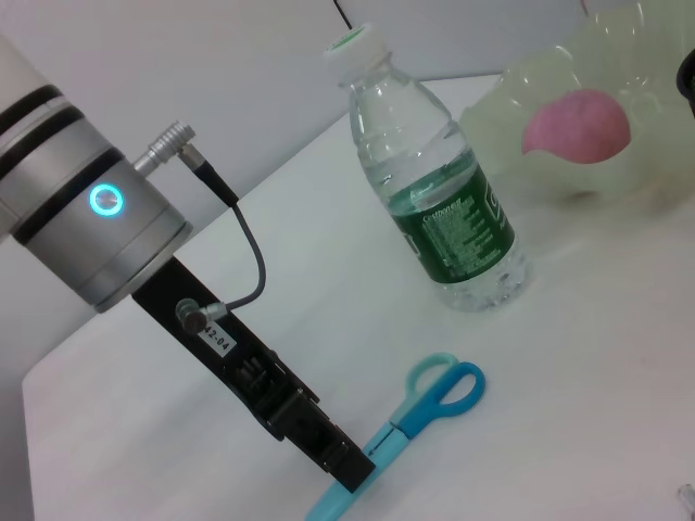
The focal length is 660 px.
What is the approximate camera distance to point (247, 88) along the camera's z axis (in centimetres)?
86.2

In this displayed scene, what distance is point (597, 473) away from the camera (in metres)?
0.279

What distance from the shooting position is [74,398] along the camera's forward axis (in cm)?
64.9

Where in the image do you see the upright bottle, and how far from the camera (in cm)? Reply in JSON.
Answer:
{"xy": [436, 205], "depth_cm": 36.5}

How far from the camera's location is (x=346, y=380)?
1.406 feet

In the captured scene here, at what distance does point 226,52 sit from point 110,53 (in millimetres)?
139

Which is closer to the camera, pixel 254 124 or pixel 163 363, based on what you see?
pixel 163 363

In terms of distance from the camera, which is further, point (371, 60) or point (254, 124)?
point (254, 124)

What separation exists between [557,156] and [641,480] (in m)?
0.195

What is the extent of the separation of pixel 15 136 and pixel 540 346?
26.8cm

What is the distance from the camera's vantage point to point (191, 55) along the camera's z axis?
82.3cm

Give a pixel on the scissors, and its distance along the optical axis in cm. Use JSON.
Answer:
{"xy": [419, 415], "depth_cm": 35.5}

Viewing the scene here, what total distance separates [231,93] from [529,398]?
0.647 meters

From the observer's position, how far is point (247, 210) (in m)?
0.823

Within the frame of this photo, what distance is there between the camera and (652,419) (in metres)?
0.285

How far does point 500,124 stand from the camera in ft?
1.715

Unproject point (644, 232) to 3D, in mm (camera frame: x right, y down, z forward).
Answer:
(168, -17, 385)

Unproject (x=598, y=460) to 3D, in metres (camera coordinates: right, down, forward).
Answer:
(0.104, 0.085, 0.283)

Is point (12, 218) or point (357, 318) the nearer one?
point (12, 218)
